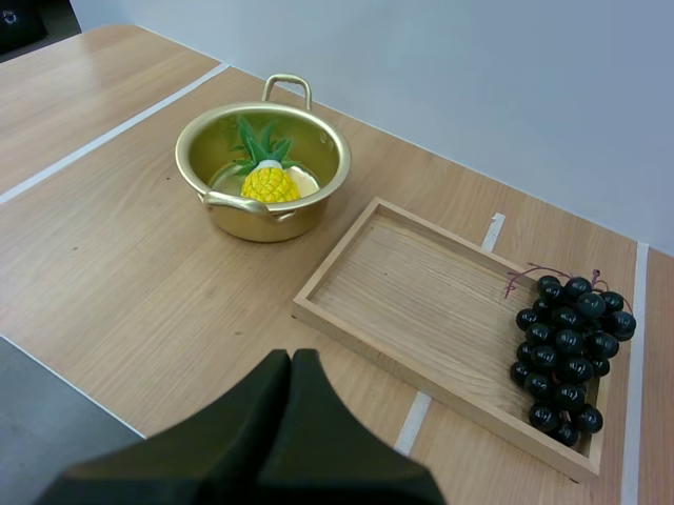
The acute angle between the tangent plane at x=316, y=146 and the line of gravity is 8 deg.
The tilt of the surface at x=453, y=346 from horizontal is 0 deg.
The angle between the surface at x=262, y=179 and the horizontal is 20 deg.
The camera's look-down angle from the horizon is 51 deg.
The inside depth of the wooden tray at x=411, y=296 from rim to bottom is 0.016 m.
